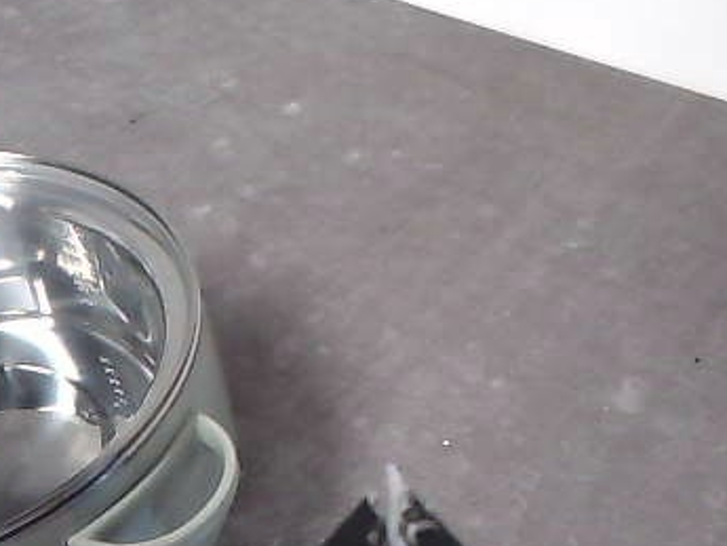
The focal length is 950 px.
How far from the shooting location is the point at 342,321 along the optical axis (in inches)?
23.56

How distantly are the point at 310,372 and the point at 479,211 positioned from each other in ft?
0.626

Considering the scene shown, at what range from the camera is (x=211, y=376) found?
416mm

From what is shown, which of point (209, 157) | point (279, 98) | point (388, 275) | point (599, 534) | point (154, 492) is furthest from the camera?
point (279, 98)

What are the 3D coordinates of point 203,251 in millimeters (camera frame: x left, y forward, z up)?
(108, 648, 14)

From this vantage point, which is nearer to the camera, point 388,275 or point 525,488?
point 525,488

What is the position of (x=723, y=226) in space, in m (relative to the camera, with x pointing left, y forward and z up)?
(-0.253, 0.665, 0.032)

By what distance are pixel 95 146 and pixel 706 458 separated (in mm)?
495

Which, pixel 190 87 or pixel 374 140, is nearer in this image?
pixel 374 140

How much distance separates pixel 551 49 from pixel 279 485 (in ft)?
1.682

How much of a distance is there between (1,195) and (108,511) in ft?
0.629

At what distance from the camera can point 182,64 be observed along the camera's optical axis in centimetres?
83.1

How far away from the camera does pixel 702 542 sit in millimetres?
476

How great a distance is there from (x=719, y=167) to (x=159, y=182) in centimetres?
41.8

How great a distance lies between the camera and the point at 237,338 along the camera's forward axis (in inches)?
23.13

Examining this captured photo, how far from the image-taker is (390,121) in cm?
76.6

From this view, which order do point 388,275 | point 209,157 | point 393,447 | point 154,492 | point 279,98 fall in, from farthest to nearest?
point 279,98 → point 209,157 → point 388,275 → point 393,447 → point 154,492

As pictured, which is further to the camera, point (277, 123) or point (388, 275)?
point (277, 123)

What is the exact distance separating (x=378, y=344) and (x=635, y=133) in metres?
0.308

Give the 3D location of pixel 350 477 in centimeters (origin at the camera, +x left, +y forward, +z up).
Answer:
(0.7, 50.9, -11.1)

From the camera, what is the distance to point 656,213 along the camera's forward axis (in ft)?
2.217

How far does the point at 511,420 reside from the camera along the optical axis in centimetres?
53.7

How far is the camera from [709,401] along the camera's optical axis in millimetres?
546
